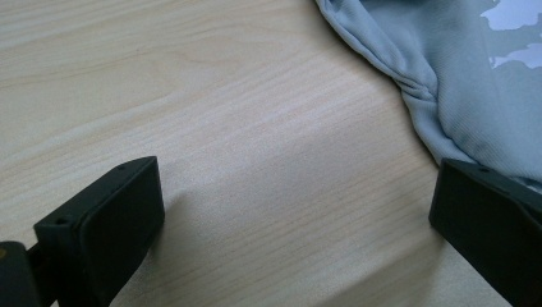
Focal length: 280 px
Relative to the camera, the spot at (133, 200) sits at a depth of 2.8 inches.
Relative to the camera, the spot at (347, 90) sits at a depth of 4.7 inches.
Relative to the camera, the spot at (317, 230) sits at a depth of 3.7 inches.
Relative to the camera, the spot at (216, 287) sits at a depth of 3.4 inches.
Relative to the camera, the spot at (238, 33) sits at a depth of 5.3 inches.
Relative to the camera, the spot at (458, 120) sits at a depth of 3.9 inches.
